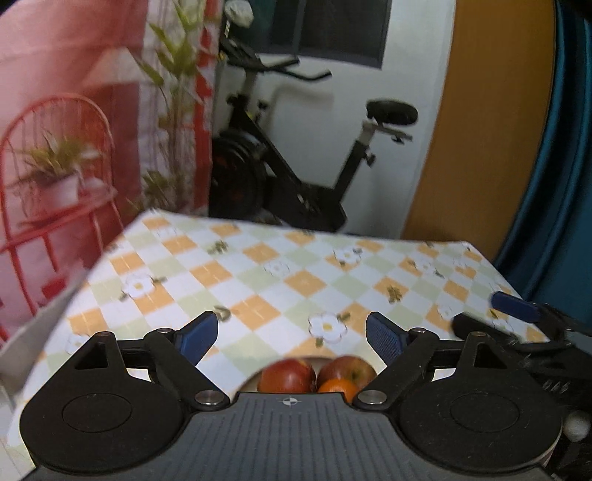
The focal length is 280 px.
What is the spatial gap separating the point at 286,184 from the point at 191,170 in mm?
432

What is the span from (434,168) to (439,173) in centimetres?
2.0

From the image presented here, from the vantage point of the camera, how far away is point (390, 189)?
1311 mm

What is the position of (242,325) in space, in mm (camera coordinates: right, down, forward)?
(-65, 103, 370)

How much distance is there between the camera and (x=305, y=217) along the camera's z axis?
4.104ft

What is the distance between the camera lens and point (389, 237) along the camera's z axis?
141.8 cm

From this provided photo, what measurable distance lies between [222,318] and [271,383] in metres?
0.155

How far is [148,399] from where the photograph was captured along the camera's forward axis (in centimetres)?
5.5

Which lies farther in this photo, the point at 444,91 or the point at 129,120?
the point at 129,120

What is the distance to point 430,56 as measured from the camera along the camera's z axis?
914 mm

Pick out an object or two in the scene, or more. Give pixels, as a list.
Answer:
- small orange tangerine [339, 387]

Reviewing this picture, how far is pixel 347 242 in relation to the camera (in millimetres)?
601

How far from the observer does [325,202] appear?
1.199 m

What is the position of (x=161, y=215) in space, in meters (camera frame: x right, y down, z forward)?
(-0.300, -0.081, 0.595)

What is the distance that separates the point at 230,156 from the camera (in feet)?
4.064

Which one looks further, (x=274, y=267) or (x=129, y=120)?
(x=129, y=120)

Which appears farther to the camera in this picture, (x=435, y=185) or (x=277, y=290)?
(x=435, y=185)

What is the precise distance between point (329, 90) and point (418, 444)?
4.721 ft
